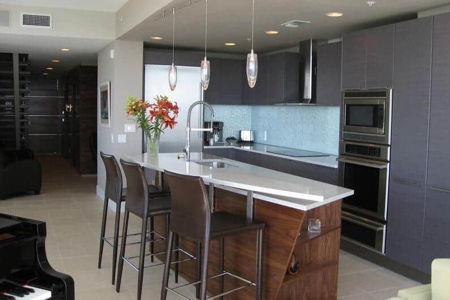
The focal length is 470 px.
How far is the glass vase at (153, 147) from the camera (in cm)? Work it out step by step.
Endpoints: (152, 138), (152, 154)
True size ~ 17.7 cm
Size in pixels = 154 - 138 = 16 px
Distance = focal length * true size / size in pixels = 470 * 17.7 / 16 = 519.9 cm
